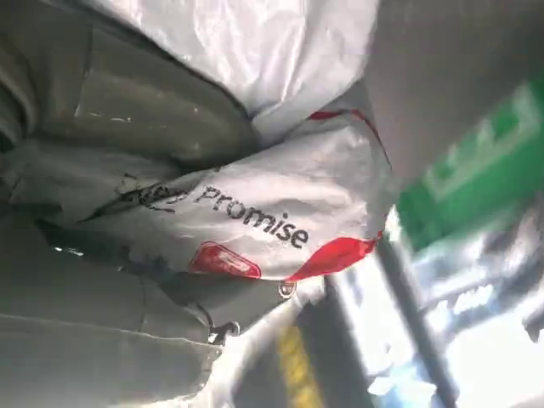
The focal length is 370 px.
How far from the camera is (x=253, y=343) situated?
0.390 m

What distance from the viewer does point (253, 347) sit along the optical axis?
38.8 centimetres

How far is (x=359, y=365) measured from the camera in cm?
40.3

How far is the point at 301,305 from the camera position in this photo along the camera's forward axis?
0.415 metres
